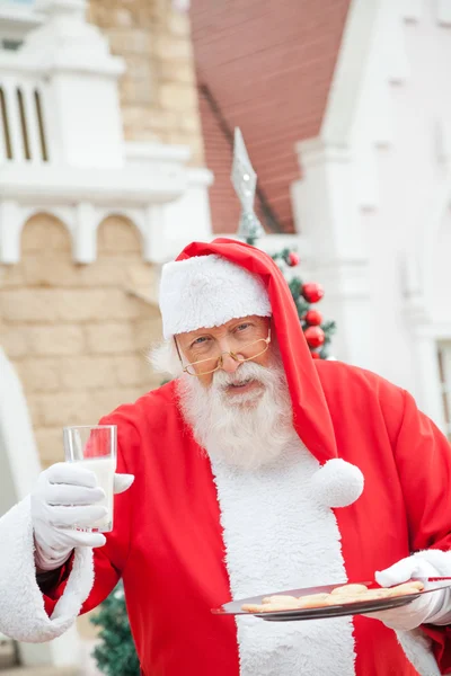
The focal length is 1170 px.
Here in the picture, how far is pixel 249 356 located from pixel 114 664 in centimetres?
182

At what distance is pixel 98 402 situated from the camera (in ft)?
16.5

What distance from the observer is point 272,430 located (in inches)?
102

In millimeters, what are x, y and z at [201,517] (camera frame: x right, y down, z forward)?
(-53, 396, 2584)

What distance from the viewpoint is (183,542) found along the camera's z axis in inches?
99.7

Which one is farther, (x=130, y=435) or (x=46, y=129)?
(x=46, y=129)

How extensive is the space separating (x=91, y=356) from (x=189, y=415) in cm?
239

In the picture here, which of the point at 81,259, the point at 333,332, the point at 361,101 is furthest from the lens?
the point at 361,101

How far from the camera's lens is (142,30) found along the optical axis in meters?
6.33

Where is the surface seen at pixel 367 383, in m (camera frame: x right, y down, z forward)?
(0.33, 0.11, 2.72)

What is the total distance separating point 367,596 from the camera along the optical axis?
7.02ft

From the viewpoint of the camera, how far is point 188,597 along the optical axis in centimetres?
249

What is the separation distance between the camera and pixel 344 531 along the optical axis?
8.32 ft

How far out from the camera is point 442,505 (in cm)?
249

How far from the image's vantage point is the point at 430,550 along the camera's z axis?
2389mm

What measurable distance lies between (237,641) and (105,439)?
589mm

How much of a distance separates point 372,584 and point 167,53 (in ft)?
14.7

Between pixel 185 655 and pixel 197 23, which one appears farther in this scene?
pixel 197 23

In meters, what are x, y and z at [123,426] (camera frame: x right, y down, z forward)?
(-0.23, 0.20, 2.68)

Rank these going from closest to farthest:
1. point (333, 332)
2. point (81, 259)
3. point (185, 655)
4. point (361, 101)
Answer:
1. point (185, 655)
2. point (333, 332)
3. point (81, 259)
4. point (361, 101)

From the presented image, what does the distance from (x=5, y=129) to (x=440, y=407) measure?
3439 millimetres

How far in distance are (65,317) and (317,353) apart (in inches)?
61.3

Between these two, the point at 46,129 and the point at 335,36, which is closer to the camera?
the point at 46,129
